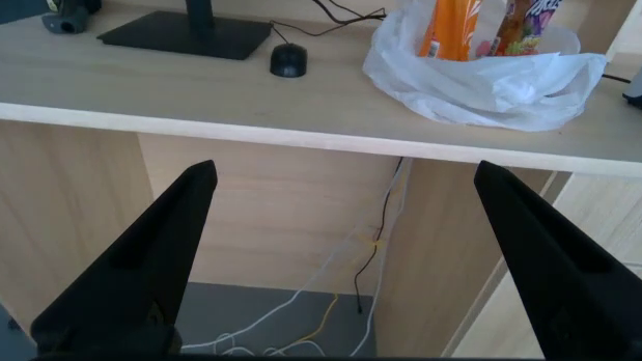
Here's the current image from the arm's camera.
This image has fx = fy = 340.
In this image, the depth of the surface at (412, 172) is roughly 87.1 cm.
The straight-line distance between the surface at (630, 282) and the surface at (66, 160) is 81.4 cm.
Measured in 3D, the distance from the surface at (412, 172) to the surface at (168, 229) is 82.7 cm.
As far as I can tell, the surface at (66, 160) is 66.3 cm from the camera.
The distance between the camera and the surface at (168, 229) comes out to 9.2 cm.
The distance from the camera to the surface at (489, 102) is 31.9 cm.
